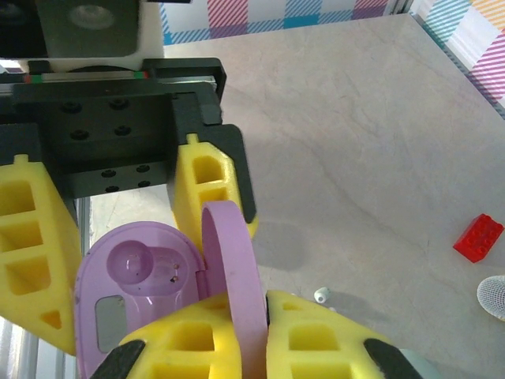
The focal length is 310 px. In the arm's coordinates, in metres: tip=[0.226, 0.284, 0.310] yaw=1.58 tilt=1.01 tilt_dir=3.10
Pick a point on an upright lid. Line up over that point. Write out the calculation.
Upright lid: pixel (233, 276)
Where the gripper would land: (253, 307)
Gap right in the image: about -0.007 m
Gap up in the image: about 0.001 m
Image right, in the arm's axes = (cos(yaw), sin(yaw)) = (cos(1.58), sin(1.58)) = (-0.009, 1.000)
Image up, in the arm's axes = (-sin(yaw), cos(yaw)) = (-1.000, -0.009)
Move = gap right * image right + gap up * image up = -0.007 * (-0.009, 1.000) + 0.001 * (-1.000, -0.009) = (-0.001, -0.007) m
New position = tip + move = (0.226, 0.284) + (-0.001, -0.007) = (0.225, 0.277) m
Distance to move = sqrt((-0.001)^2 + (-0.007)^2) = 0.007 m
Lined up before the move (within 0.02 m)? 0.007 < 0.02, so yes
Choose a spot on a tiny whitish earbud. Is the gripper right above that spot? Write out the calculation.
Tiny whitish earbud: pixel (319, 295)
Where the gripper would land: (253, 307)
Gap right in the image: about 0.099 m
Gap up in the image: about 0.067 m
Image right, in the arm's axes = (cos(yaw), sin(yaw)) = (cos(1.58), sin(1.58)) = (-0.009, 1.000)
Image up, in the arm's axes = (-sin(yaw), cos(yaw)) = (-1.000, -0.009)
Move = gap right * image right + gap up * image up = 0.099 * (-0.009, 1.000) + 0.067 * (-1.000, -0.009) = (-0.068, 0.098) m
New position = tip + move = (0.226, 0.284) + (-0.068, 0.098) = (0.158, 0.382) m
Distance to move = sqrt((-0.068)^2 + 0.098^2) = 0.119 m
Lined up (within 0.02 m)? 0.119 >= 0.02, so no
